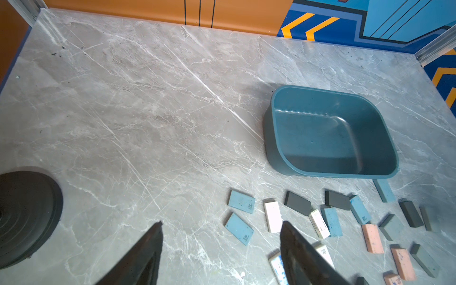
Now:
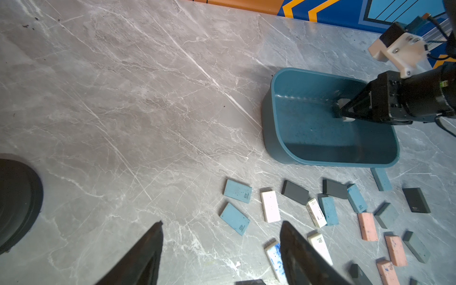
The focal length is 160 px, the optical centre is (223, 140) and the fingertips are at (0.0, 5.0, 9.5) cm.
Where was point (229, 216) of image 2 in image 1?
[234, 226]
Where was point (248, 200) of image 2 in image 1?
[252, 210]
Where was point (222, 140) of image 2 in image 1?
[226, 153]
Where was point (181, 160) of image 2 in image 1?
[188, 172]
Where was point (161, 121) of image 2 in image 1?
[169, 136]
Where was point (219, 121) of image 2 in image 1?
[223, 135]
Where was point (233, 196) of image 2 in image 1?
[237, 207]
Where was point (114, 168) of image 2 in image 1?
[127, 180]
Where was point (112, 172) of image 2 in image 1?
[125, 183]
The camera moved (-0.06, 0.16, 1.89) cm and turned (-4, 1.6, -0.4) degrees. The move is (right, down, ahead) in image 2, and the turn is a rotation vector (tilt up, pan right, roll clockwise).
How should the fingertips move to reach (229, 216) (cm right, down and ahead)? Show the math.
Match in image 1: (234, 226)
Lens distortion: small
Without the rotation = (234, 226) rotated by (4, -1.6, 0.4) degrees = (229, 212)
Shift in y = 212 - 216 = -4 px, too small to triangulate
Estimated depth ~ 24.5 cm
Right of the camera ~ 1.0 cm
Down from the camera ~ 11.0 cm
From the fingertips = (right, down, depth) - fingertips = (1.0, 11.0, 24.5) - (0.0, 5.0, 9.5) = (1.0, 6.0, 15.0) cm
Between the fingers? no
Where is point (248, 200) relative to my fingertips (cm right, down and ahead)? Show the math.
Match in image 1: (252, 210)
Lens distortion: small
Without the rotation = (252, 210) rotated by (4, -1.6, 0.4) degrees = (246, 197)
Shift in y = 197 - 200 = -3 px, too small to triangulate
Estimated depth ~ 25.8 cm
Right of the camera ~ 4.2 cm
Down from the camera ~ 9.1 cm
From the fingertips = (right, down, depth) - fingertips = (4.2, 9.1, 25.8) - (0.0, 5.0, 9.5) = (4.2, 4.1, 16.3) cm
Between the fingers? no
